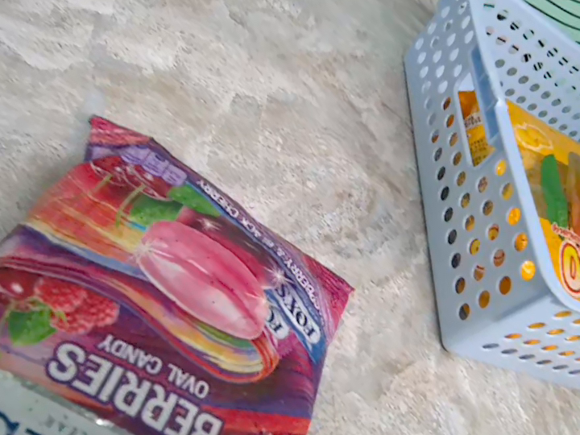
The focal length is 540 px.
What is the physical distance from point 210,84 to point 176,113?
3.2cm

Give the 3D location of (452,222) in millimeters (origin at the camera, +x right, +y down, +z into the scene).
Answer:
(96, 3, 309)

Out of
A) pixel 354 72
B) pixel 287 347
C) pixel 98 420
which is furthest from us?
pixel 354 72

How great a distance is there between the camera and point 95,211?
0.199 m

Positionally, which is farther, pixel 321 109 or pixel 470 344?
pixel 321 109

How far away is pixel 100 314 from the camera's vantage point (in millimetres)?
178

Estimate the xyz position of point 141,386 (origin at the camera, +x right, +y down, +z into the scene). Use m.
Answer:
(-0.044, 0.048, 0.171)

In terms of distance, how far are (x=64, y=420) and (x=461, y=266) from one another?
0.679 feet

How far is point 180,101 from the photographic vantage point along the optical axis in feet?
0.922

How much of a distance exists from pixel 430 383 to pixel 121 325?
0.167 meters

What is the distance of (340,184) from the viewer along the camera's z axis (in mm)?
313

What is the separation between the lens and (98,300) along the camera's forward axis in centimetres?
18.0

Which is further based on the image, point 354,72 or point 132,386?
point 354,72

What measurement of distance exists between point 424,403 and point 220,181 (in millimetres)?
146

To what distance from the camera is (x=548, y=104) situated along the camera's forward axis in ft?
1.576

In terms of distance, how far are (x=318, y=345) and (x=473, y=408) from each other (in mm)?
118

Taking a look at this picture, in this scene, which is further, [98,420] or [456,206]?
[456,206]

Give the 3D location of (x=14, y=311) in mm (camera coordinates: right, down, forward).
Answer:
(-79, 26, 169)

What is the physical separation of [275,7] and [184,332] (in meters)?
0.244

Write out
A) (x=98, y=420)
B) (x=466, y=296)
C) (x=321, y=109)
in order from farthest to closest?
(x=321, y=109) > (x=466, y=296) > (x=98, y=420)

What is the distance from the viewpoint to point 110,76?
26.7 cm

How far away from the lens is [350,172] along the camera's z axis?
32.3 cm

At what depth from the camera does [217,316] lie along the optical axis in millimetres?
195
